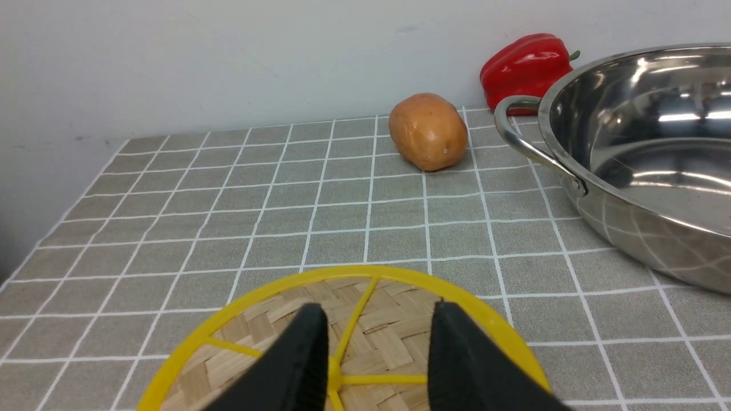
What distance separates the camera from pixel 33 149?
2.091 feet

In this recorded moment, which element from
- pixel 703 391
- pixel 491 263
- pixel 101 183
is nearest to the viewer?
pixel 703 391

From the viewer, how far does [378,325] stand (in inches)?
10.53

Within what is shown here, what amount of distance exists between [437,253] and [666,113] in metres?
0.24

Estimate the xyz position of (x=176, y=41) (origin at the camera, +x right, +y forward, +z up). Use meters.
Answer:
(-0.199, 0.538, 0.177)

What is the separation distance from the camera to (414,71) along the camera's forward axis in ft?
1.77

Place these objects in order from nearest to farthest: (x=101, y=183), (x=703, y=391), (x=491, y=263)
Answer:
(x=703, y=391), (x=491, y=263), (x=101, y=183)

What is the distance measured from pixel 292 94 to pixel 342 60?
0.07m

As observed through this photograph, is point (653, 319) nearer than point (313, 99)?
Yes

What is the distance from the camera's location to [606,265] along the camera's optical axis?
33.4cm

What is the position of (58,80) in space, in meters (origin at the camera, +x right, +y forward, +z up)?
(-0.343, 0.575, 0.146)

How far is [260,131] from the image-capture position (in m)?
0.57

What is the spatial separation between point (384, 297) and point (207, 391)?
103 millimetres

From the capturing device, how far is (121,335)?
343mm

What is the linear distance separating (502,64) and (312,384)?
17.90 inches

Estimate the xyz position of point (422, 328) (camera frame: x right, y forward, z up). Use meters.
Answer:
(0.028, 0.263, -0.060)

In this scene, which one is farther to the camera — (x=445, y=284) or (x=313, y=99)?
(x=313, y=99)

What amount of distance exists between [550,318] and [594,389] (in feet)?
0.16

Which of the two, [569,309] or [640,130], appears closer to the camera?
[569,309]

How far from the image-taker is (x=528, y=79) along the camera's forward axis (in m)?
0.49

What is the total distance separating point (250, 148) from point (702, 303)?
0.42m

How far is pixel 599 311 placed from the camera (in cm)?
30.4

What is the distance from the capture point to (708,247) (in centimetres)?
26.3
